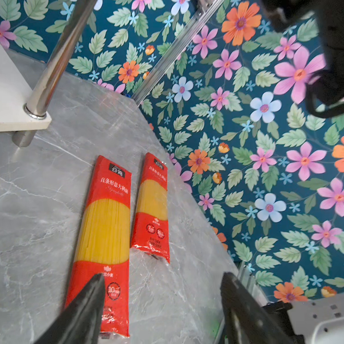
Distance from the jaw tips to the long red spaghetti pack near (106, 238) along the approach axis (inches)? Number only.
6.7
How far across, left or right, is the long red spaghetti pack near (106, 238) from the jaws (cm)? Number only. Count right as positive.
-9.1
